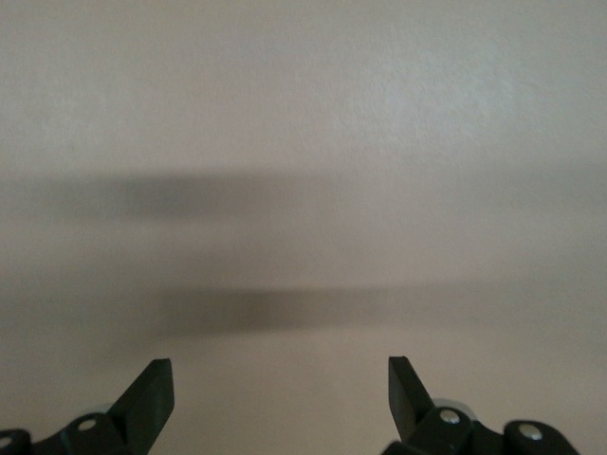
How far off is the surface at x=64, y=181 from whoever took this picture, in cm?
~23cm
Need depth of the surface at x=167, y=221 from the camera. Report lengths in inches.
~9in
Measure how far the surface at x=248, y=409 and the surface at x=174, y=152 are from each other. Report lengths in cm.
~18cm
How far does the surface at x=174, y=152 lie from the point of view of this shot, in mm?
~223mm
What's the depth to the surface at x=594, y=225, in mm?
~238mm
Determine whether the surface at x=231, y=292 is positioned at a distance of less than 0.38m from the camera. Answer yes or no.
yes
